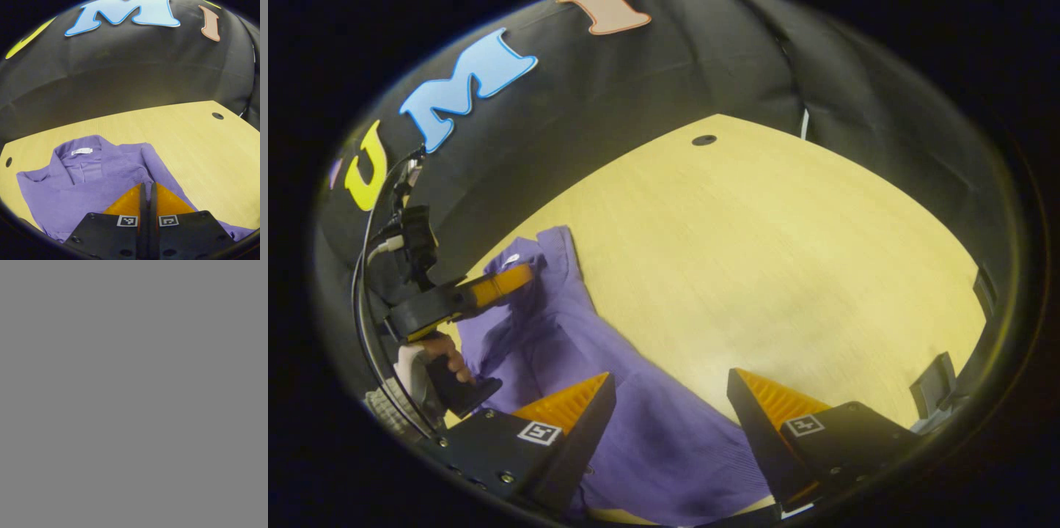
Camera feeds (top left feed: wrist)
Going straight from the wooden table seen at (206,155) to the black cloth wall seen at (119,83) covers 349 mm.
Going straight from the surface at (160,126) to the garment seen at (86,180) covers 255 mm.
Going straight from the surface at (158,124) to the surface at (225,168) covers 233 mm.
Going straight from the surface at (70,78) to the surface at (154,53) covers 281 mm.
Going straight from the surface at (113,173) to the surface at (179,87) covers 402 mm.
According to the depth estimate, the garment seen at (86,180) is 197 mm from the camera.
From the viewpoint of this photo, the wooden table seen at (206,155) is 222 mm away.
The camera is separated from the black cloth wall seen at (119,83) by 351 mm.
